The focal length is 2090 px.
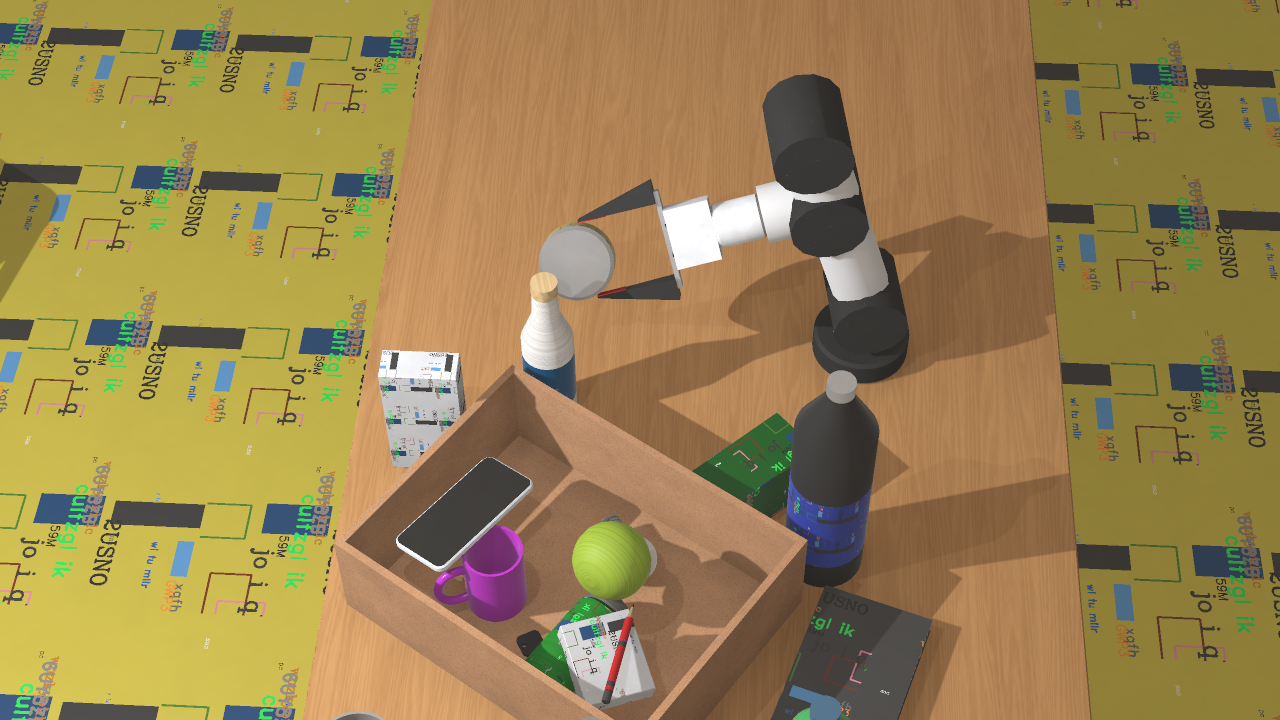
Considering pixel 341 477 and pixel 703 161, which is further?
pixel 341 477

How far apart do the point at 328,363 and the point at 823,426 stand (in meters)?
1.535

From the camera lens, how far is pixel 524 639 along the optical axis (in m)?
2.259

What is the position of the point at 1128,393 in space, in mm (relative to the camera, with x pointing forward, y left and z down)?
(3426, -802, 55)

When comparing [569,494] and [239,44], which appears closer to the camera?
[569,494]

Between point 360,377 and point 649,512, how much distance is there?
3.948ft

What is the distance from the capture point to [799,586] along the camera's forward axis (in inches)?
88.92

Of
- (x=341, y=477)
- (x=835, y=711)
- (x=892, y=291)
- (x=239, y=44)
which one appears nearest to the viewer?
(x=835, y=711)

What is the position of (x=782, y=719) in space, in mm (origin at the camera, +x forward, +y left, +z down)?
(2176, -149, 375)

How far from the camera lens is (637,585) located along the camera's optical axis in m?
2.187

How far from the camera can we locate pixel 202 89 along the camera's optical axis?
153.09 inches

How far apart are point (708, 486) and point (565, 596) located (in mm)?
206

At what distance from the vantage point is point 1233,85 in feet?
12.726

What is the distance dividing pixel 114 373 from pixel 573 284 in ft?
4.538

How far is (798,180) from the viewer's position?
7.256ft

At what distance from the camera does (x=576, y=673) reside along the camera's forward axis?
215.2cm

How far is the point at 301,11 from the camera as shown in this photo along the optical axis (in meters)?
4.022
